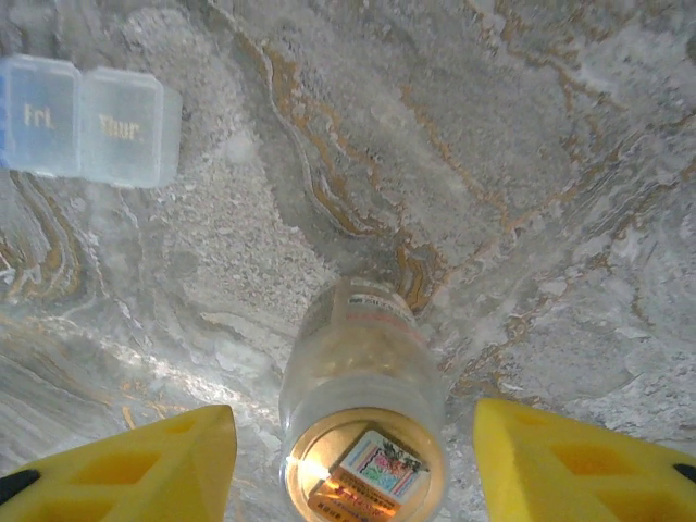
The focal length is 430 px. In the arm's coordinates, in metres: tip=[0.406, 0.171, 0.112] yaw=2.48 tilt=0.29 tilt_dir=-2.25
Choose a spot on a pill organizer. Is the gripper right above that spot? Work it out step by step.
Pill organizer: pixel (86, 117)
Spot straight below the gripper: (354, 422)
Error right in the picture ≈ -0.095 m
Error up in the picture ≈ 0.079 m
Picture right, in the arm's axes = (cos(yaw), sin(yaw)) = (cos(2.48), sin(2.48)) = (-0.789, 0.614)
Picture up, in the arm's axes = (-sin(yaw), cos(yaw)) = (-0.614, -0.789)
Move = error right × picture right + error up × picture up = -0.095 × (-0.789, 0.614) + 0.079 × (-0.614, -0.789) = (0.026, -0.121) m
Target = tip + move = (0.406, 0.171) + (0.026, -0.121) = (0.432, 0.050) m
Length of the move = √(0.026² + (-0.121)²) = 0.124 m
Lined up (within 0.02 m)? 0.124 ≥ 0.02, so no
